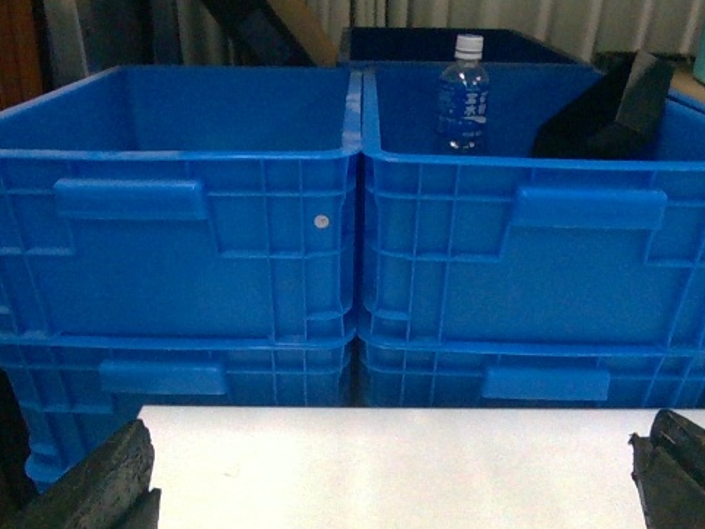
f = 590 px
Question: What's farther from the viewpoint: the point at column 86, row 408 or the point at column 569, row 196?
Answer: the point at column 86, row 408

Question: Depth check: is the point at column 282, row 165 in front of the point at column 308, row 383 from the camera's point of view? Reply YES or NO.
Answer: YES

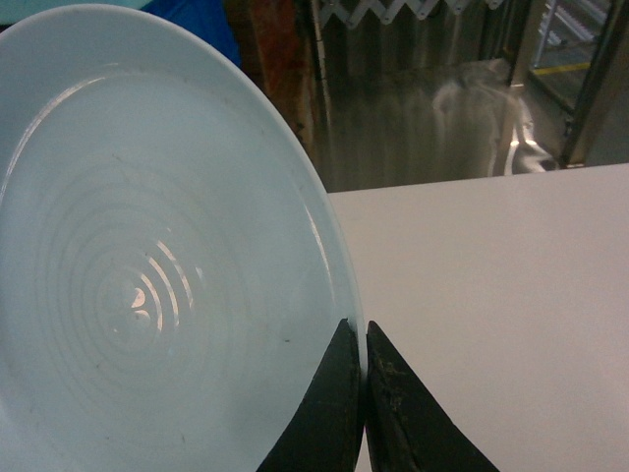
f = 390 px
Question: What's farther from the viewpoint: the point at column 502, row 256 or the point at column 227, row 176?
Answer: the point at column 502, row 256

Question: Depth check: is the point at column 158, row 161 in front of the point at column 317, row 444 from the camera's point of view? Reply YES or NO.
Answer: NO

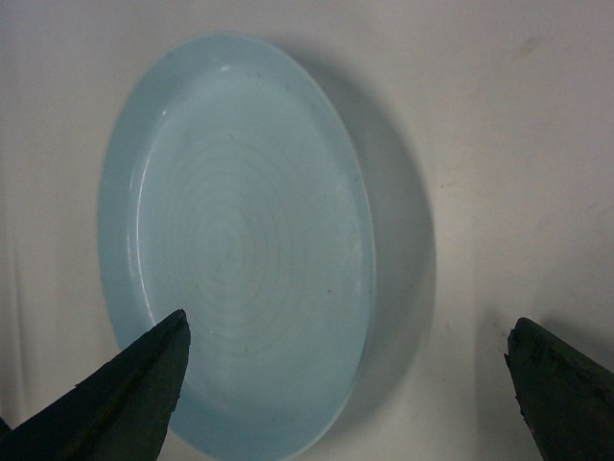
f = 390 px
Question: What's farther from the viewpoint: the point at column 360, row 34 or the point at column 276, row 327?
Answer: the point at column 276, row 327

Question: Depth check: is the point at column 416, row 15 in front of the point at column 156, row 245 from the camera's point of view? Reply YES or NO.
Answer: YES

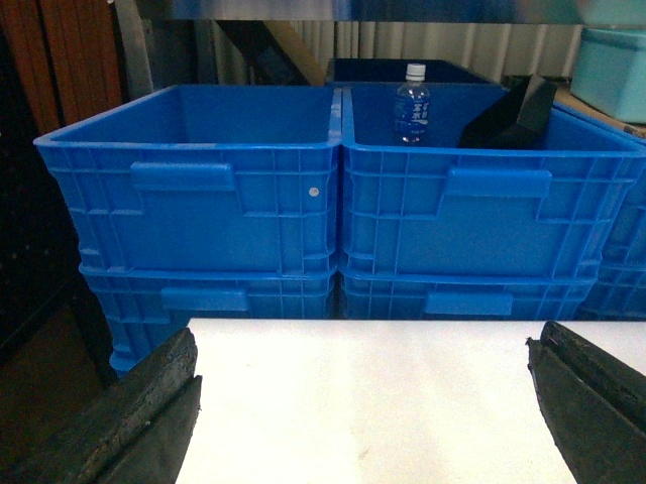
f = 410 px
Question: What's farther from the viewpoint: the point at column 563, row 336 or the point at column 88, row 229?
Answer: the point at column 88, row 229

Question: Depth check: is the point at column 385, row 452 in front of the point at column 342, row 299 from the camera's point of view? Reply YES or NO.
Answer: YES

